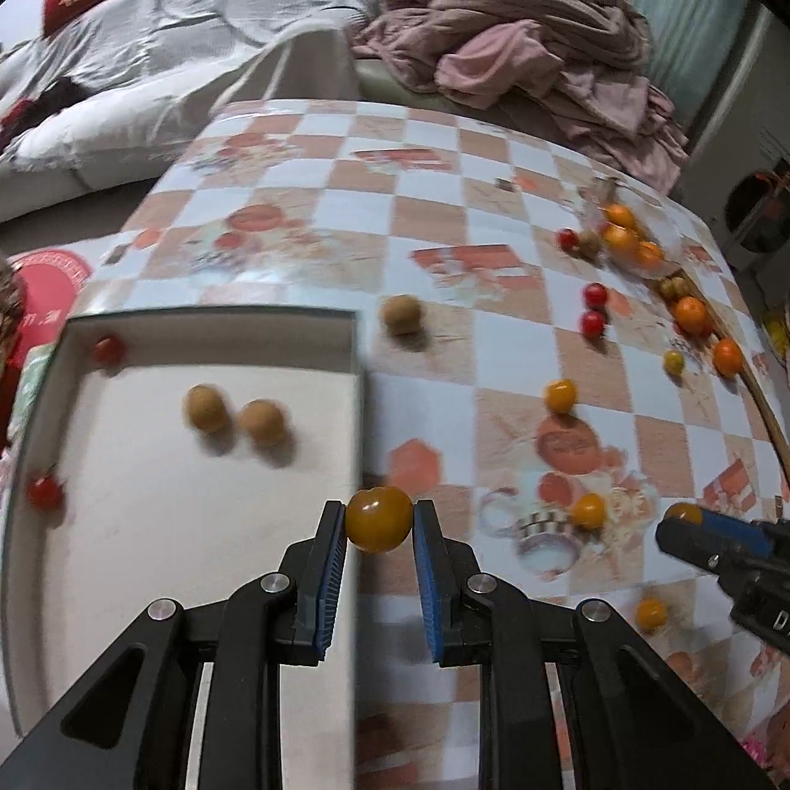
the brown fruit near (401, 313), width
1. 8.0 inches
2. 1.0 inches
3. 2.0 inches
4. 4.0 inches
2
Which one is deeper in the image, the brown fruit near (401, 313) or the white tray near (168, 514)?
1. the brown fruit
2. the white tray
1
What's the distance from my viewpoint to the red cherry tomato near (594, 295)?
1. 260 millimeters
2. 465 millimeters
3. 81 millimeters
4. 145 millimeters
1
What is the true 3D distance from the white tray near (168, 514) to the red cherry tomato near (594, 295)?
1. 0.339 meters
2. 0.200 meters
1
